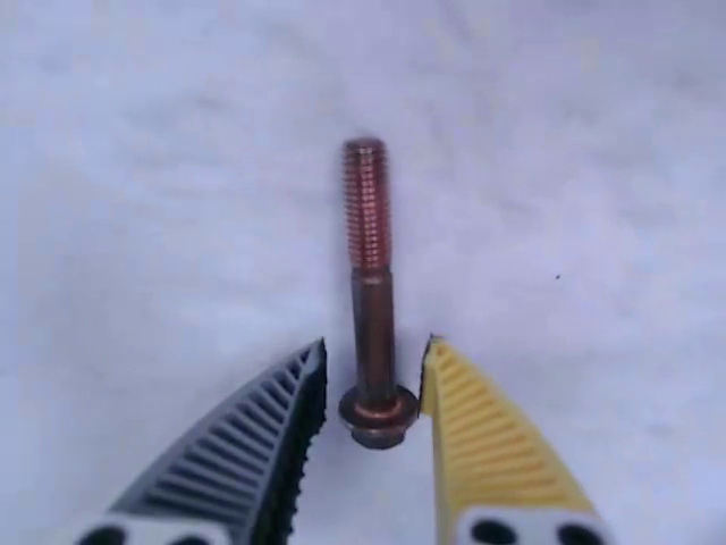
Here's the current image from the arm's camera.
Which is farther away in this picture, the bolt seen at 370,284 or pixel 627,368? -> Measured from the camera, the farther of the bolt seen at 370,284 and pixel 627,368 is pixel 627,368.
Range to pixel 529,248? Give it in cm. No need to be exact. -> Pixel 529,248 lies at roughly 13 cm from the camera.
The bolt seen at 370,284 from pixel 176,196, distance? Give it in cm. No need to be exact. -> The 3D distance between the bolt seen at 370,284 and pixel 176,196 comes to 5 cm.
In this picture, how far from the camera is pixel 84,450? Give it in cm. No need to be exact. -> From the viewpoint of this photo, pixel 84,450 is 16 cm away.
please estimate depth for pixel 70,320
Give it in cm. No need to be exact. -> The distance from the camera to pixel 70,320 is 14 cm.
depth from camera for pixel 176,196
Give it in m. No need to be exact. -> The camera sees pixel 176,196 at a depth of 0.12 m.
